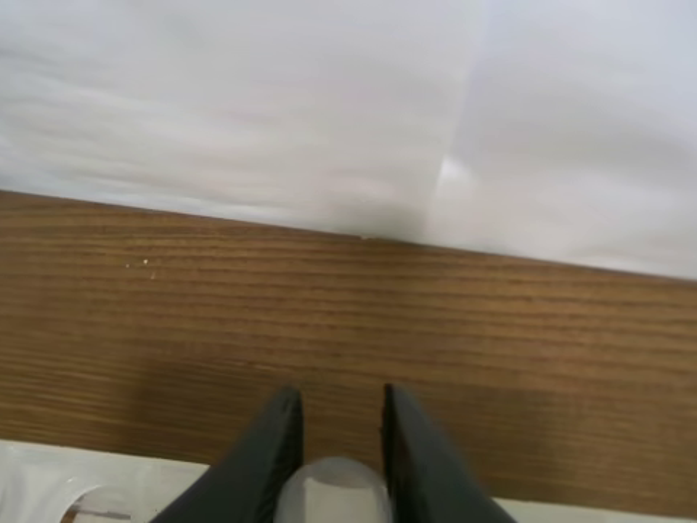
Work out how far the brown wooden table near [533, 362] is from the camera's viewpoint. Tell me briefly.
The brown wooden table near [533, 362] sits about 22.7 cm away.
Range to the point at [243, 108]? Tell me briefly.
Its depth is about 22.0 cm.
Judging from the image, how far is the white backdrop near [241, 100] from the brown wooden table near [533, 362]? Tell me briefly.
18.4 cm or so.
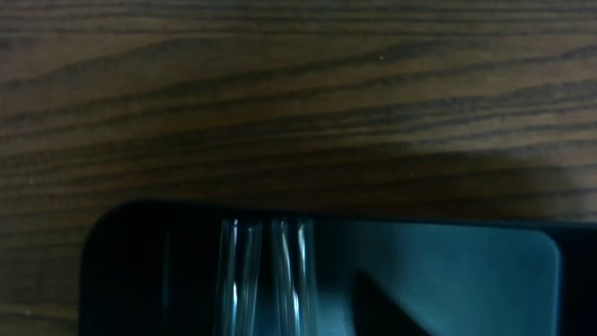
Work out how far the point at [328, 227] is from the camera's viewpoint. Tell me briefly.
The point at [328, 227] sits about 14.4 cm away.
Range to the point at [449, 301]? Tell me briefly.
Its depth is about 14.5 cm.
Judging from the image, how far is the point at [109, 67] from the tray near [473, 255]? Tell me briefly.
18.2 cm or so.
